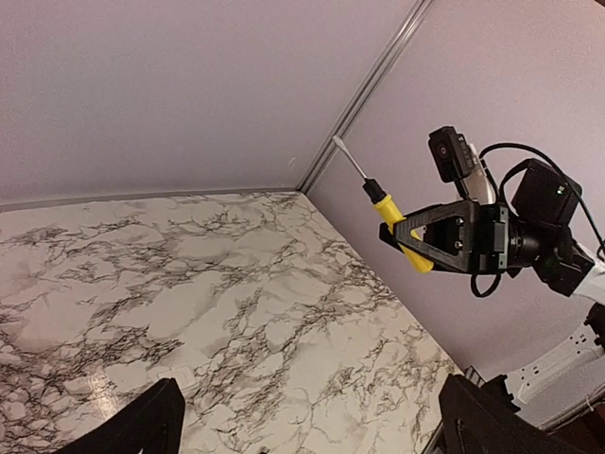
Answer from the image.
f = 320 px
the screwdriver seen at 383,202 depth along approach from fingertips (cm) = 18.8
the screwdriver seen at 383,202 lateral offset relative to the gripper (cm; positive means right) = +6.1
